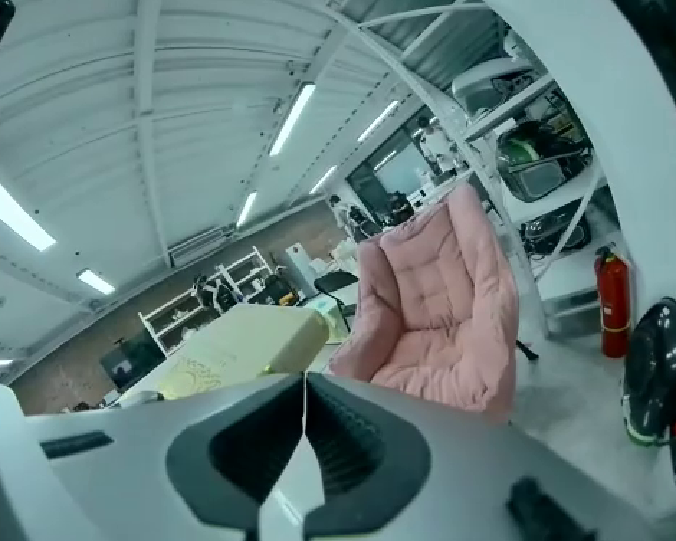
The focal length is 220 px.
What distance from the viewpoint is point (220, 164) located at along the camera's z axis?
9.408ft

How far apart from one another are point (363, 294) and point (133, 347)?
4948mm

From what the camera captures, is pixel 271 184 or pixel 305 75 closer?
pixel 305 75

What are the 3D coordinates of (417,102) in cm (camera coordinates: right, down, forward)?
(194.7, -379.3, 422.1)

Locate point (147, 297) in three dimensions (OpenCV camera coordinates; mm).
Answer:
(-4121, 608, 3664)

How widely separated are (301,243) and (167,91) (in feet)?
14.413

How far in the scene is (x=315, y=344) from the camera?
23.9 cm

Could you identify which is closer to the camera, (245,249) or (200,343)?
(200,343)

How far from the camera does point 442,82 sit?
46.84 inches

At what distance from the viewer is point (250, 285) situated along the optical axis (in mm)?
4940

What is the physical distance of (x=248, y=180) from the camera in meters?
3.890

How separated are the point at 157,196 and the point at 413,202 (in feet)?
17.315

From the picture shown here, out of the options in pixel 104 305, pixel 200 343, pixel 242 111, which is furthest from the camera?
pixel 104 305

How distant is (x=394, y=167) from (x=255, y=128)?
358.6 centimetres

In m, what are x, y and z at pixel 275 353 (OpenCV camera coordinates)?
(-0.062, 0.085, 0.208)

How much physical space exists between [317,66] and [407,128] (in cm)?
330.8

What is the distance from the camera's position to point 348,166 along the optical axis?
513.2 centimetres

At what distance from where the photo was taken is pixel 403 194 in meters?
5.272

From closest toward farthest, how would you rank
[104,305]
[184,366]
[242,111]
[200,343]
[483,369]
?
1. [184,366]
2. [200,343]
3. [483,369]
4. [242,111]
5. [104,305]

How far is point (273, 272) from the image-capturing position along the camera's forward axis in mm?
5260

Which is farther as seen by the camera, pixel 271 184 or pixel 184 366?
pixel 271 184

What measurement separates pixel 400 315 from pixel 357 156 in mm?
4995

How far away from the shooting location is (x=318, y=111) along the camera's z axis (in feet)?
10.598
